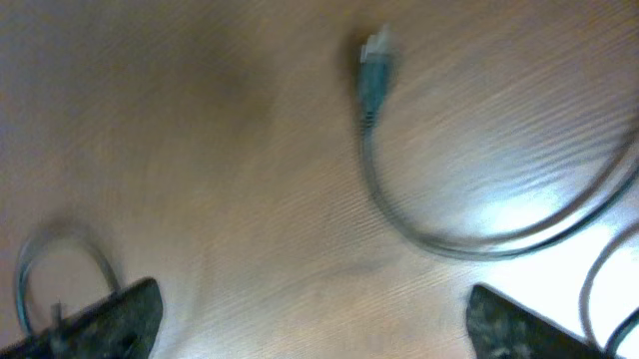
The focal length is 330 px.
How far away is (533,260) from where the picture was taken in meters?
0.209

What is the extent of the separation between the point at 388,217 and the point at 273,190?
0.079m

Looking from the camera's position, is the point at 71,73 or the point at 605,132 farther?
the point at 71,73

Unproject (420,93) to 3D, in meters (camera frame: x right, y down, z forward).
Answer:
(0.063, -0.051, 0.195)

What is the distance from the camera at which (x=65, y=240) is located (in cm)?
24.7

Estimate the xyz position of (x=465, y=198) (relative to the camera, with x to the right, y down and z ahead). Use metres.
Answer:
(0.095, 0.013, 0.205)

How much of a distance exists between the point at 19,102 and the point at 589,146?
1.227 feet

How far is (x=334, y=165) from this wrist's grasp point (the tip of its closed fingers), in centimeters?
12.4

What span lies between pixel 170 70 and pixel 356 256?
17.5cm

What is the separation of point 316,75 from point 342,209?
8.8 cm

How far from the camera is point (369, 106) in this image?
19.8 centimetres

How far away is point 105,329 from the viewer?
6.9 centimetres

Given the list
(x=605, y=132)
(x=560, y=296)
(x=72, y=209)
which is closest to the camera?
(x=605, y=132)

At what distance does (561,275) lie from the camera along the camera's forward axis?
0.209 m

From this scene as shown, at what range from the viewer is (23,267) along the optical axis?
258mm

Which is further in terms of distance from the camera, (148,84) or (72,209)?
(72,209)

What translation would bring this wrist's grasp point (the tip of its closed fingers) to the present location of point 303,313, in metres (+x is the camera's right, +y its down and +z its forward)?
(-0.010, 0.065, 0.143)

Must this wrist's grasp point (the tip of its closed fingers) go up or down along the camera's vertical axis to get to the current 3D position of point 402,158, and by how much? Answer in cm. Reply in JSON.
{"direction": "up", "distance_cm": 4.8}

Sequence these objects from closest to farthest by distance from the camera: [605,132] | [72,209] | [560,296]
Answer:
[605,132], [560,296], [72,209]

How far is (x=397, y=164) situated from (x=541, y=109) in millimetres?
88

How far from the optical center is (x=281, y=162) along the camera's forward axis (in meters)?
0.214

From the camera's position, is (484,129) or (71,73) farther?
(71,73)

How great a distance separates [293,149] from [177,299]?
0.490 feet

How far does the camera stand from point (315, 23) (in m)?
0.193

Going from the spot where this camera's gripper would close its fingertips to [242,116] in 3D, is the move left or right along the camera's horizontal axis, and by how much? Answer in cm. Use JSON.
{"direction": "left", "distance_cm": 4.8}

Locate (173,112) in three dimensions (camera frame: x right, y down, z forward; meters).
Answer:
(-0.095, -0.044, 0.215)

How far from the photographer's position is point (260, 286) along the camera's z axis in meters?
0.236
